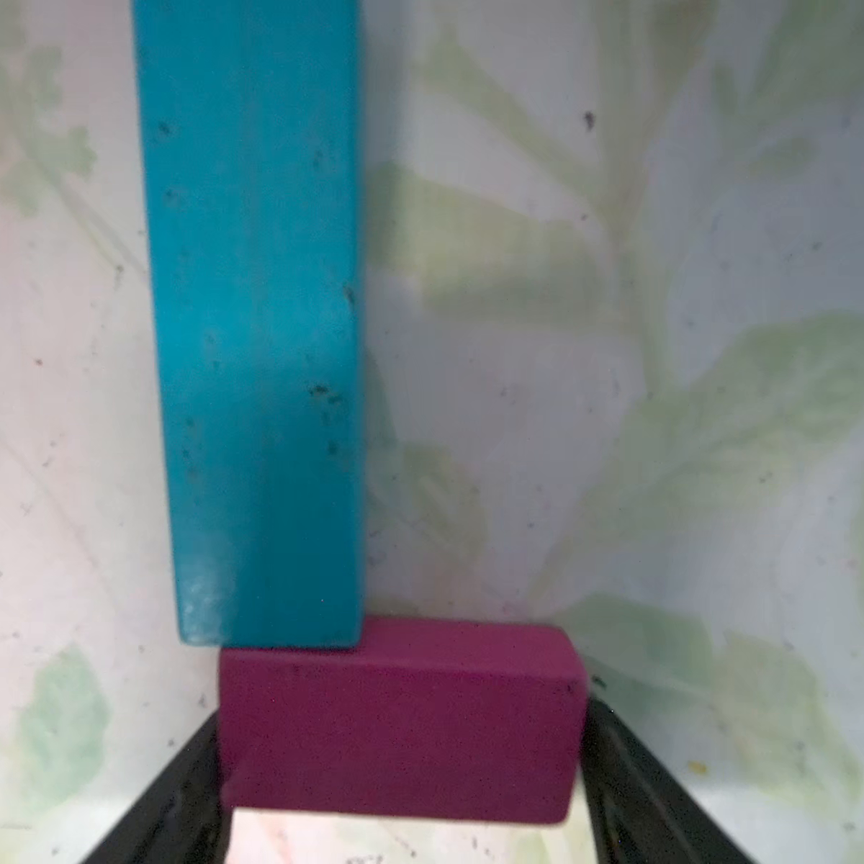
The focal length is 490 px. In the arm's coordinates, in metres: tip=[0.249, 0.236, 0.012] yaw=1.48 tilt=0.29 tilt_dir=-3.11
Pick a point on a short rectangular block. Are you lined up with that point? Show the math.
Short rectangular block: pixel (396, 730)
Going straight down, the gripper lands at: (394, 720)
Gap right in the picture: about 0.001 m
Gap up in the picture: about 0.010 m, ignoring height (the point only appears below the landing spot because of the viewpoint)
Picture right, in the arm's axes = (cos(yaw), sin(yaw)) = (cos(1.48), sin(1.48)) = (0.091, 0.996)
Picture up, in the arm's axes = (-sin(yaw), cos(yaw)) = (-0.996, 0.091)
Move = gap right * picture right + gap up * picture up = 0.001 * (0.091, 0.996) + 0.010 * (-0.996, 0.091) = (-0.010, 0.002) m
Target = tip + move = (0.249, 0.236) + (-0.010, 0.002) = (0.239, 0.238) m
Distance to move = sqrt((-0.010)^2 + 0.002^2) = 0.010 m
Lined up (within 0.02 m)? 0.010 < 0.02, so yes
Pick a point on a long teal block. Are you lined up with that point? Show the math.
Long teal block: pixel (257, 320)
Going straight down, the gripper lands at: (394, 720)
Gap right in the picture: about -0.019 m
Gap up in the picture: about 0.071 m
Picture right, in the arm's axes = (cos(yaw), sin(yaw)) = (cos(1.48), sin(1.48)) = (0.091, 0.996)
Picture up, in the arm's axes = (-sin(yaw), cos(yaw)) = (-0.996, 0.091)
Move = gap right * picture right + gap up * picture up = -0.019 * (0.091, 0.996) + 0.071 * (-0.996, 0.091) = (-0.072, -0.012) m
Target = tip + move = (0.249, 0.236) + (-0.072, -0.012) = (0.177, 0.224) m
Distance to move = sqrt((-0.072)^2 + (-0.012)^2) = 0.073 m
Lined up (within 0.02 m)? 0.073 >= 0.02, so no
